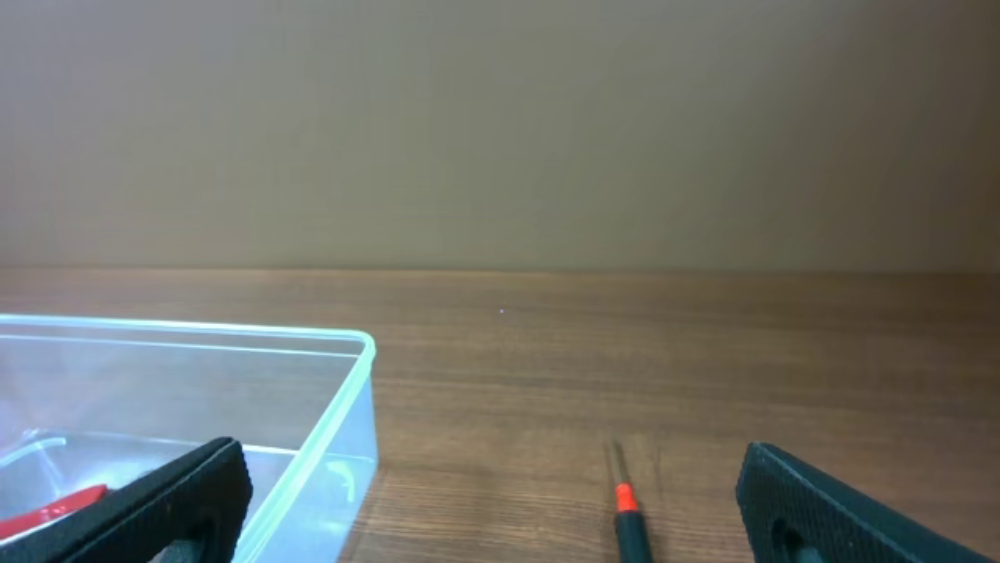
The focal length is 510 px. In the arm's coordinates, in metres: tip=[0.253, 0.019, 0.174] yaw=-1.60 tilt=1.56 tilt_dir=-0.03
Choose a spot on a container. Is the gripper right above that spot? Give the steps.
Container: at (122, 390)
Going straight down, the gripper lands: below the picture
Gap right in the picture ≈ -0.274 m
Gap up in the picture ≈ 0.221 m
Picture right, in the arm's axes = (cos(yaw), sin(yaw)) = (cos(-1.60), sin(-1.60)) = (-0.029, -1.000)
Picture up, in the arm's axes = (-sin(yaw), cos(yaw)) = (1.000, -0.029)
Move = gap right × picture right + gap up × picture up = -0.274 × (-0.029, -1.000) + 0.221 × (1.000, -0.029) = (0.229, 0.268) m
New position = tip + move = (0.253, 0.019) + (0.229, 0.268) = (0.482, 0.287) m
Distance to move = √(0.229² + 0.268²) = 0.353 m
Lined up (within 0.02 m)? 0.353 ≥ 0.02, so no
